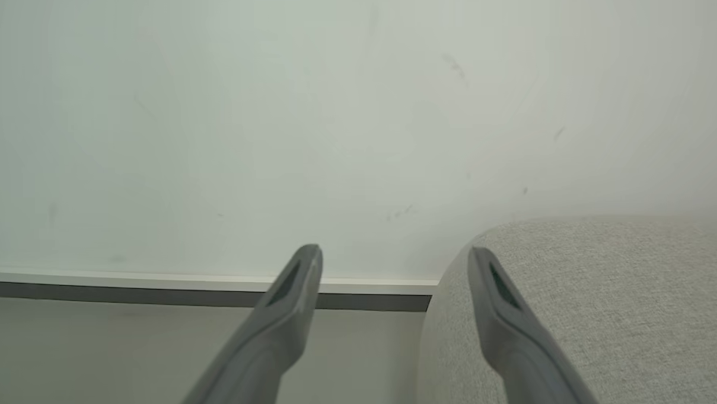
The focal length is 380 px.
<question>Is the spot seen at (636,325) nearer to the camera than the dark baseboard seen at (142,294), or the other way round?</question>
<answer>spot seen at (636,325)</answer>
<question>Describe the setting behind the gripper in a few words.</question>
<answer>Indoors, facing a pale, scuffed wall.</answer>
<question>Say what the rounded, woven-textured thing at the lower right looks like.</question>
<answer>It looks like part of a piece of upholstered furniture covered in light grey fabric.</answer>
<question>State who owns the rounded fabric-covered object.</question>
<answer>I can't tell who owns it from the photo.</answer>
